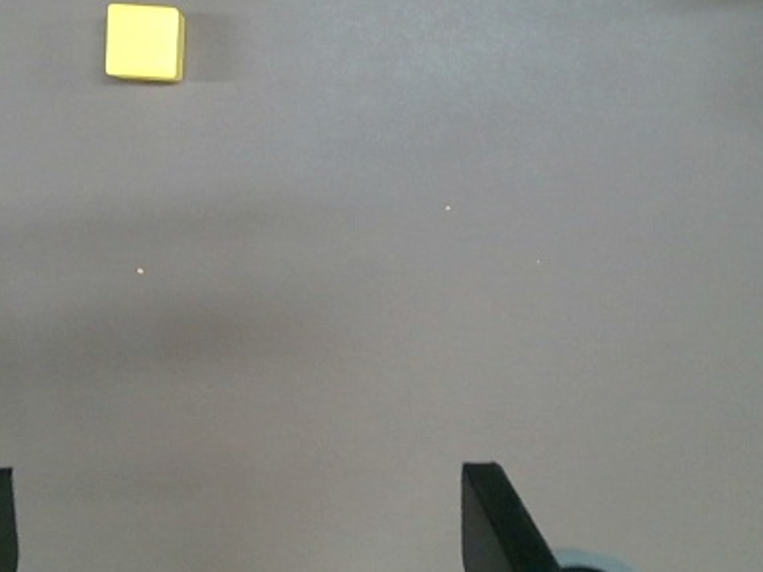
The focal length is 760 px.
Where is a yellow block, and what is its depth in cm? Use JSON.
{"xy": [142, 32], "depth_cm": 53.0}
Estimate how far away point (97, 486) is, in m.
0.627
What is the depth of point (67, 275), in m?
0.606
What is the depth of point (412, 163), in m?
0.585
